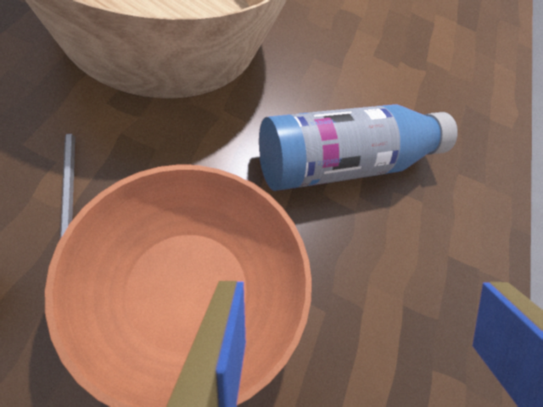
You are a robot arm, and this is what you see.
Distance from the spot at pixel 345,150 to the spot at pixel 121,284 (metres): 0.15
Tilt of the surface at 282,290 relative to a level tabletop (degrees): 52
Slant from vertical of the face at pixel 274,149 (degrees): 0
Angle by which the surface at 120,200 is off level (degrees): 65
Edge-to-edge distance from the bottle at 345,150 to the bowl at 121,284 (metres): 0.02
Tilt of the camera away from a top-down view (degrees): 29
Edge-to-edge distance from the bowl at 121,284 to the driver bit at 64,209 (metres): 0.02
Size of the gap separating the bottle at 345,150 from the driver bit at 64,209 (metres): 0.12
